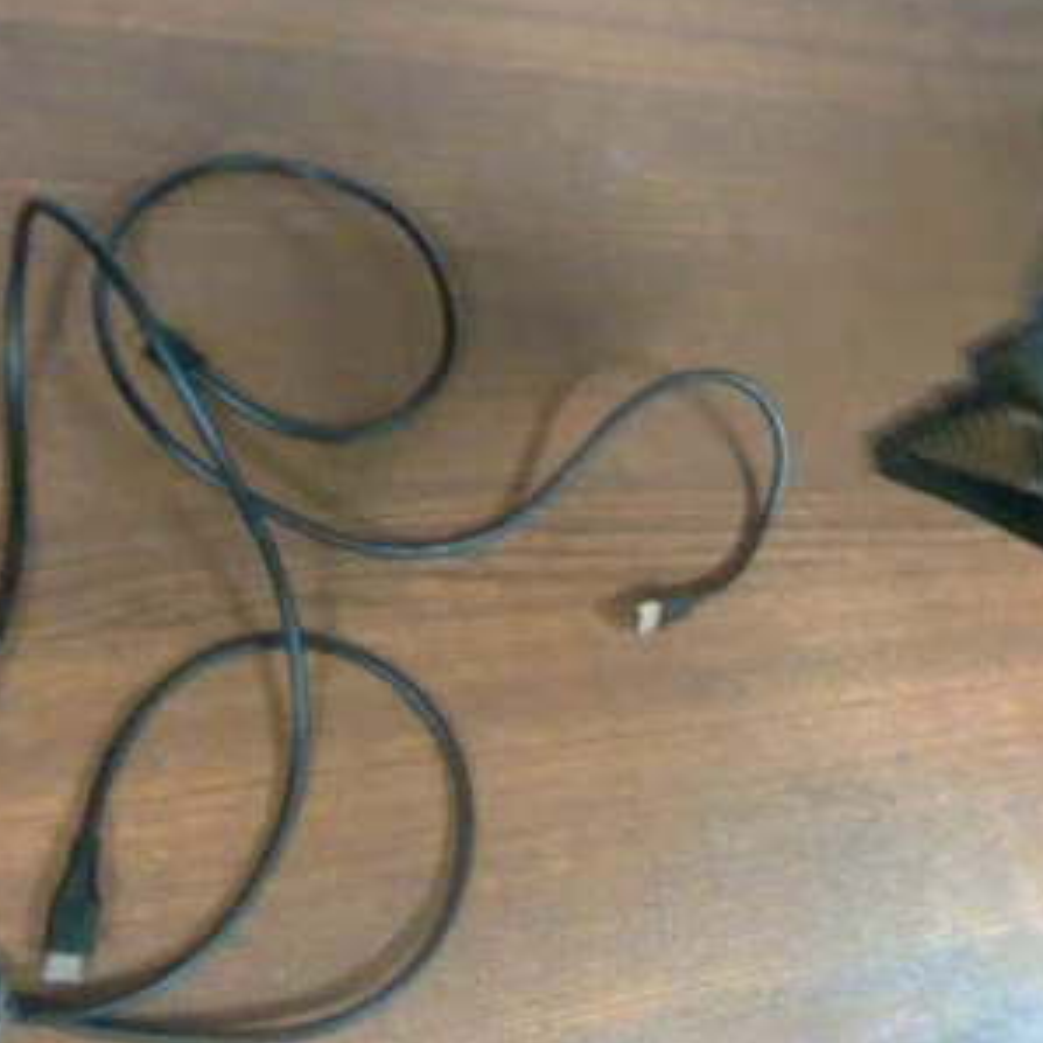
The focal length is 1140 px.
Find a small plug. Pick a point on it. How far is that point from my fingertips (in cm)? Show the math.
Where the fingertips would meet: at (550, 961), depth ≈ 9.5 cm
Small plug: at (75, 911), depth ≈ 37.1 cm
Ahead = object depth - fingertip depth = 37.1 - 9.5 = 27.6 cm
Right of the fingertips ≈ -15.9 cm
Down from the fingertips ≈ 8.2 cm
Total distance = √(ahead² + right² + down²) = √(27.6² + (-15.9)² + 8.2²) = 32.9 cm
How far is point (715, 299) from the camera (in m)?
0.575
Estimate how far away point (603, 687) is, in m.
0.477
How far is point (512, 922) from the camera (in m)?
0.429
